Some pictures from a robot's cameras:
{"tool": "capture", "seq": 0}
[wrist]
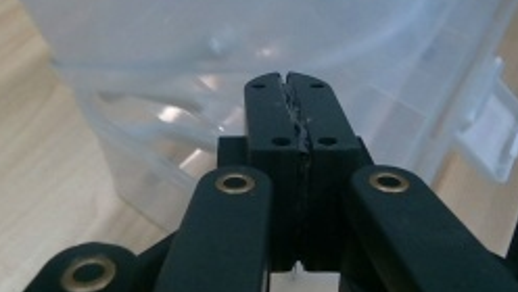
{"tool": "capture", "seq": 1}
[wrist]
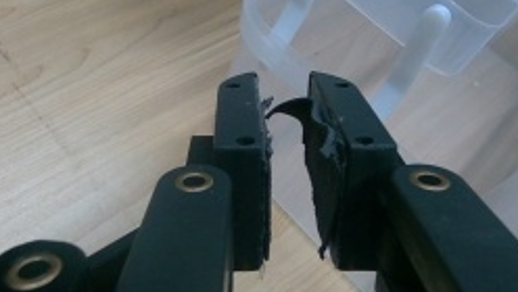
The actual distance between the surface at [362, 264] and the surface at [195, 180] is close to 1.5 inches.
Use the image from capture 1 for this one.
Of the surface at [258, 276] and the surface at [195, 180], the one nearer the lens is the surface at [195, 180].
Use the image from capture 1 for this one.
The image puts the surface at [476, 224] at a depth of 2.6 inches.
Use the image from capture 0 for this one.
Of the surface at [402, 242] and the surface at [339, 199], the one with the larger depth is the surface at [339, 199].
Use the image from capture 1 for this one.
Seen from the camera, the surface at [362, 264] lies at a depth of 3.5 inches.
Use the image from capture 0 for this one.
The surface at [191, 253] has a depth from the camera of 2.5 inches.
